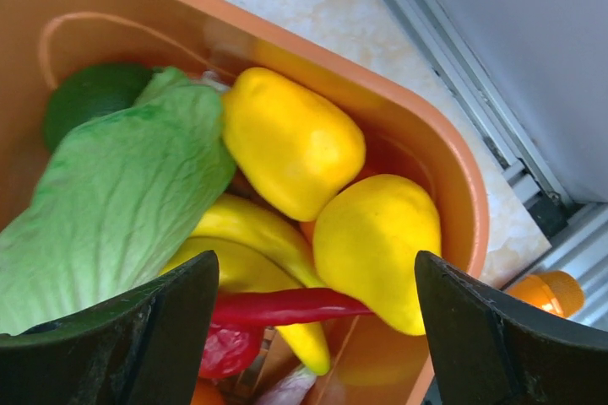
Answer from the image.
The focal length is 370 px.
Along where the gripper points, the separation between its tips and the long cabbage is 0.045 meters.
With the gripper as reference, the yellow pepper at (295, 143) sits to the left.
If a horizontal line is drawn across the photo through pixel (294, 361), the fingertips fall above it.
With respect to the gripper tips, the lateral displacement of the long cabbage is 0.085 meters to the left.
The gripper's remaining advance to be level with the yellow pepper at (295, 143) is 0.076 meters.
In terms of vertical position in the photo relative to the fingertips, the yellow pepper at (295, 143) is further up.
